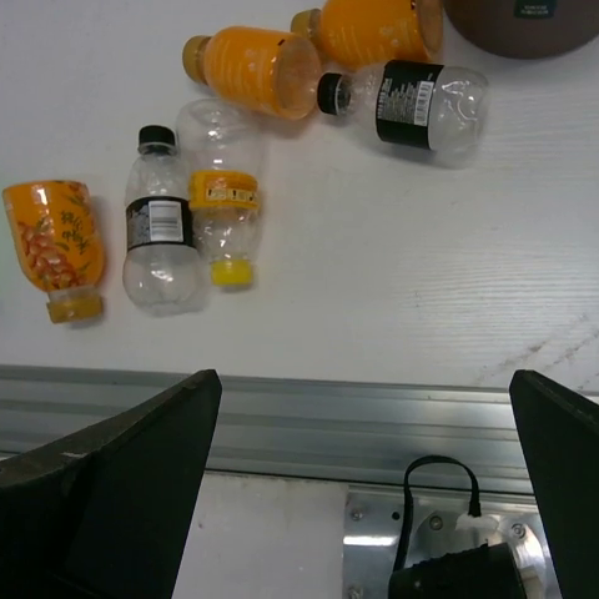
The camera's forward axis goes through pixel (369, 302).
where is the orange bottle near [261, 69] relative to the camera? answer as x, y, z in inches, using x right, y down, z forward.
(-3.2, -6.9, 14.5)

